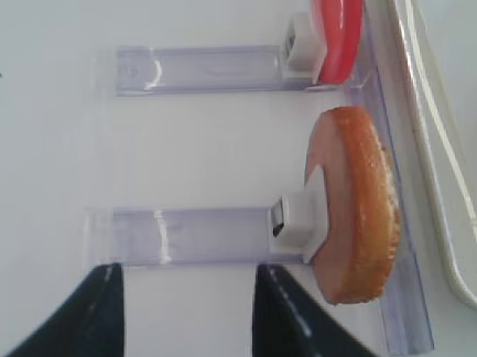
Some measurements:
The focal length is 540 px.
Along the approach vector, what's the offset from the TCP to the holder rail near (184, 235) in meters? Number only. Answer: 0.174
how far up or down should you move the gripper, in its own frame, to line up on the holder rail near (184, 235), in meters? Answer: 0.084 down
